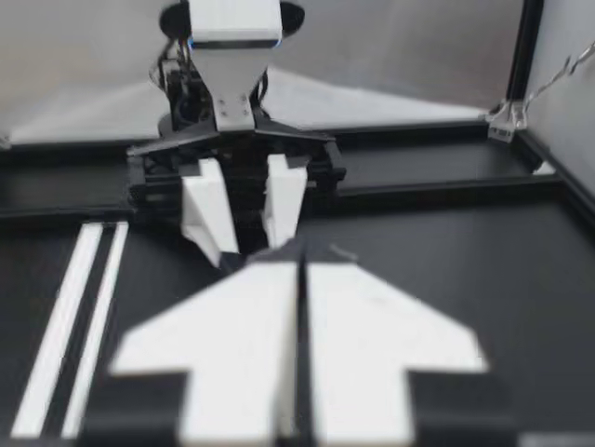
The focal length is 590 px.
(1) Estimate the true distance between the spot at (390,88) and the spot at (550,232). (Unit: inches) Roughly is fine. Number only.
Solution: 15
(2) In this image, which is closer: the spot at (383,155) or the spot at (390,88)?
Solution: spot at (383,155)
(3) Measure the spot at (383,155) to the spot at (178,238), straight line. (Unit: inches) Roughly is fine. Number only.
Solution: 12
(4) What's the distance to the spot at (550,232) from the camera position? (Unit: inches) Roughly is fine. Number only.
Solution: 24
(5) What distance is the spot at (424,223) from the camera at? (Unit: inches) Roughly is fine. Number only.
Solution: 25
(6) The spot at (463,196) — depth? (Unit: inches) Roughly is fine. Number only.
Solution: 26
(7) Find the distance between the spot at (386,242) and the camera. (Unit: inches) Roughly is fine. Number only.
Solution: 24
(8) how far away is the spot at (178,238) from the camera in this shot
(Unit: inches) Roughly is fine. Number only.
Solution: 24
